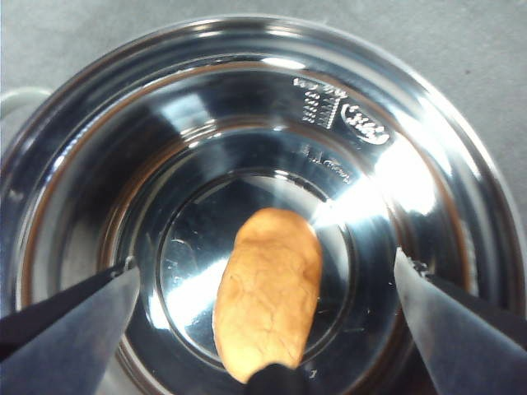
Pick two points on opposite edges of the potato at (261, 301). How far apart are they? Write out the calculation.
Physical size ≈ 5.1 cm
Edges: (217, 296), (316, 308)
Size in the image = √((316 − 217)² + (308 − 296)²) = 100 px
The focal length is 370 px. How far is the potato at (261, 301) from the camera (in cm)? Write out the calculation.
Distance from the camera = focal length × physical size / size in the image = 370 × 5.1 / 100 = 18.9 cm
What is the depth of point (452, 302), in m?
0.100
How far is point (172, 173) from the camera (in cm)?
24.4
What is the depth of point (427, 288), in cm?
11.1
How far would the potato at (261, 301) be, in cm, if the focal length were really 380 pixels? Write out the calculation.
Distance from the camera = focal length × physical size / size in the image = 380 × 5.1 / 100 = 19.4 cm
